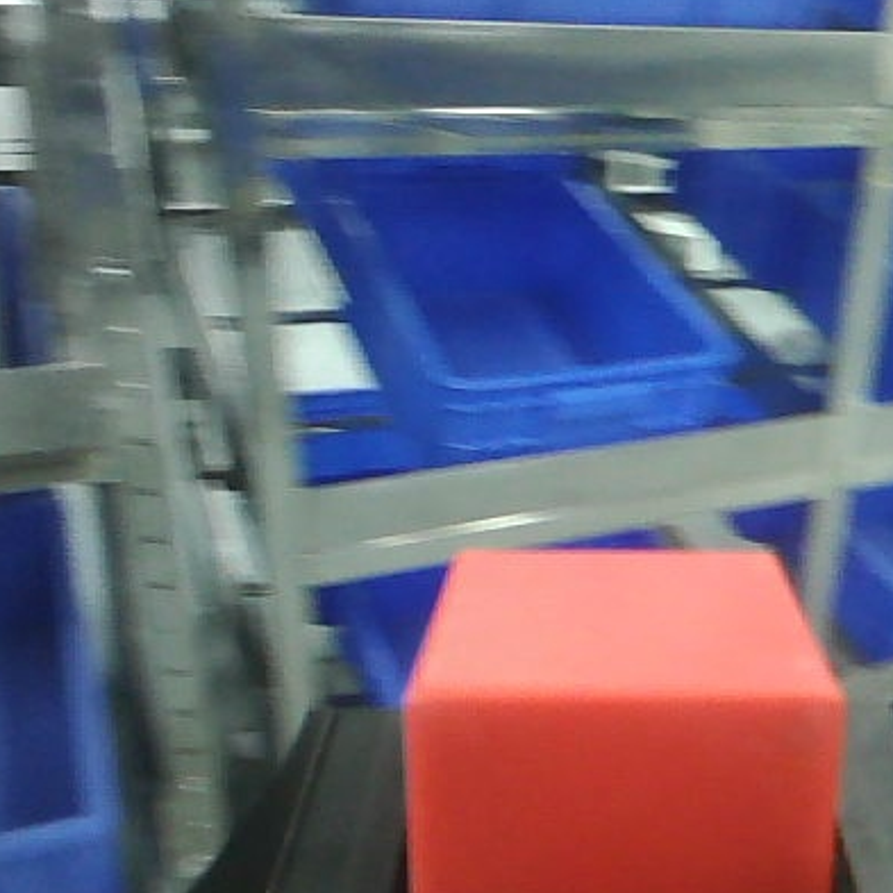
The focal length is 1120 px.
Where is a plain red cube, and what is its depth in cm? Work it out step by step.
Pixel: (626, 789)
Opposite edges: (407, 802), (839, 802)
Size in pixels = 839 − 407 = 432 px
Physical size ≈ 3.3 cm
Distance from the camera = focal length × physical size / size in pixels = 1120 × 3.3 / 432 = 8.6 cm
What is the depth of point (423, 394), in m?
1.009
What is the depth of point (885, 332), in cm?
136.8
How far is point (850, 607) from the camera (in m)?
1.607
